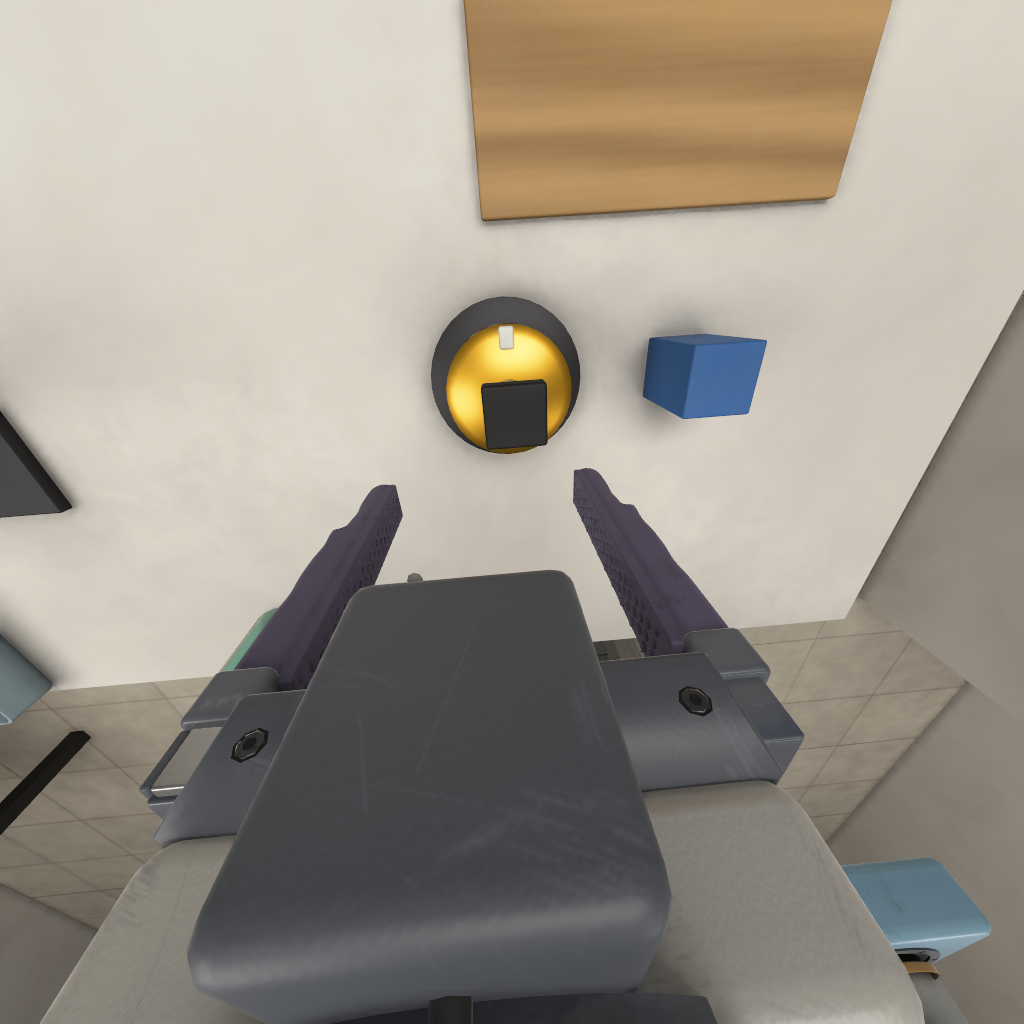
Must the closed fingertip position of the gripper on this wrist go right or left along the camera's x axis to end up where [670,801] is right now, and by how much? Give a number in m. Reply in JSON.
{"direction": "right", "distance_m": 0.031}

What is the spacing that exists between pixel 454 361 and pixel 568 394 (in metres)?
0.083

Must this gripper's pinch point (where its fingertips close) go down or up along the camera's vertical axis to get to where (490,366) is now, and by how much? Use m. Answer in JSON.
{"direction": "up", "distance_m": 0.090}

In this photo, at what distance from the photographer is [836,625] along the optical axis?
1650 mm

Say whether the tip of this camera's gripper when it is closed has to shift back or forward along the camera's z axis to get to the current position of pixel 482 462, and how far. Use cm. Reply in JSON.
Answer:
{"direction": "forward", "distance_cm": 18.7}

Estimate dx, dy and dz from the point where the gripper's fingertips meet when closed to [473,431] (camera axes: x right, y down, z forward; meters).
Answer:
(-0.017, -0.051, 0.098)

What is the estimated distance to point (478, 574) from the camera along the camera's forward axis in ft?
1.385

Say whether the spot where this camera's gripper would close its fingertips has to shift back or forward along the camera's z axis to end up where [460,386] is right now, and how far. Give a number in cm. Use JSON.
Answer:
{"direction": "forward", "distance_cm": 8.2}

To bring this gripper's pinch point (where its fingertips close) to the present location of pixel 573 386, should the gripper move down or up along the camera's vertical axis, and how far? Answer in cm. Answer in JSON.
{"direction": "up", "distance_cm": 9.7}

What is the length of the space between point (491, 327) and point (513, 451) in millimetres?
87

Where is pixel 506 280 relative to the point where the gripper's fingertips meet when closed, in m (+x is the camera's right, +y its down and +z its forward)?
(0.007, -0.173, 0.114)

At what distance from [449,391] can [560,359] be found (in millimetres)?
80

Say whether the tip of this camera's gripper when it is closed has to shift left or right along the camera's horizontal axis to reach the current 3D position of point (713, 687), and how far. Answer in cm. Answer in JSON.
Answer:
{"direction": "right", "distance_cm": 4.4}

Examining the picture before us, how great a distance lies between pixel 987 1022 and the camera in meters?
1.966

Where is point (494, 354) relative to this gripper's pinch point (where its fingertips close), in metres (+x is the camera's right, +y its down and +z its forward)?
(0.000, -0.097, 0.073)

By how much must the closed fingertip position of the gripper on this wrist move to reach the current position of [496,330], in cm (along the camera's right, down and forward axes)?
(0.2, -11.1, 6.8)

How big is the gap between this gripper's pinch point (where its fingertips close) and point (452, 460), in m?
0.194

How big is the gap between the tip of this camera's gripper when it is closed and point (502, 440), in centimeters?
5.1

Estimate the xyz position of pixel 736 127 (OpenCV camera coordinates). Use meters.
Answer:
(0.151, -0.258, 0.241)

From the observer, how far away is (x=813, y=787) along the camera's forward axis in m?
2.446
